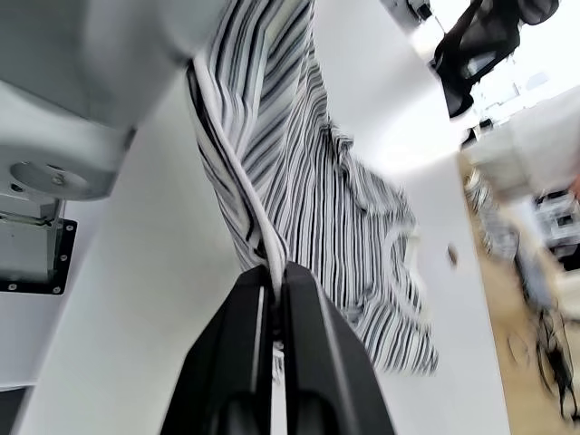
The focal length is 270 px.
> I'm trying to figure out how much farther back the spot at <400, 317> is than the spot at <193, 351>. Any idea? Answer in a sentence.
The spot at <400, 317> is more remote from the camera than the spot at <193, 351> by 251 mm.
